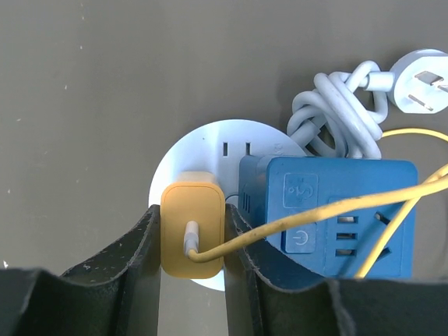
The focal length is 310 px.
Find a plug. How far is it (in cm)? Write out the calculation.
Position in the image: (421, 90)
Edge pixels: (419, 50), (419, 113)
Apparent size = 113 − 50 = 63 px
Real size ≈ 3.8 cm
Distance = focal length × real size ÷ apparent size = 310 × 3.8 ÷ 63 = 18.7 cm
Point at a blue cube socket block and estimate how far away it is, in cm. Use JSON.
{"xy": [279, 186], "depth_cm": 11.7}
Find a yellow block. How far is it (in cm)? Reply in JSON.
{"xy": [195, 198], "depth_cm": 12.8}
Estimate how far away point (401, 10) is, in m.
0.20
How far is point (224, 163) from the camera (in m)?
0.17
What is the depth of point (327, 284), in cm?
3.3
